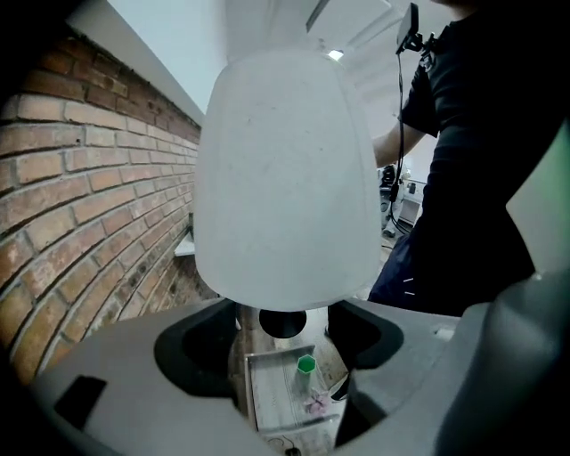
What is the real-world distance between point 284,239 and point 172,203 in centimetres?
76.1

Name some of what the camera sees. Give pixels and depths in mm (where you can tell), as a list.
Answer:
- shade (285, 178): 50 mm
- green cup (307, 363)

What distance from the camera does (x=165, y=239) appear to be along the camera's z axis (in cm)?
47.5

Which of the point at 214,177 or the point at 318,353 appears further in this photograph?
the point at 318,353

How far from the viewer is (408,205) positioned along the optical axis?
2.882 metres

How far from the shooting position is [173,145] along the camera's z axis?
0.533 metres

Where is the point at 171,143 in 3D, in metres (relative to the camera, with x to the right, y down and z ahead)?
(-0.594, -0.450, 0.513)

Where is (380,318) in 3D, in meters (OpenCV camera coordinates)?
(0.044, 0.041, 0.047)

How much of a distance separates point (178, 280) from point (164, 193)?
0.408 m

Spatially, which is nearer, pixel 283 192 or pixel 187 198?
pixel 283 192

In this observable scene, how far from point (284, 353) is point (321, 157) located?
2.210 feet

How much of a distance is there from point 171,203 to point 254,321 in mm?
989

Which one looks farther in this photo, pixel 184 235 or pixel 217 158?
pixel 184 235

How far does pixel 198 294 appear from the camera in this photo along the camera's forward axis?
68.9 cm

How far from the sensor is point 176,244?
1.849 ft

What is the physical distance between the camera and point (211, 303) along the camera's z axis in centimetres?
6.6

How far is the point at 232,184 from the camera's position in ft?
0.169

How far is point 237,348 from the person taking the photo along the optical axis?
2.366 feet
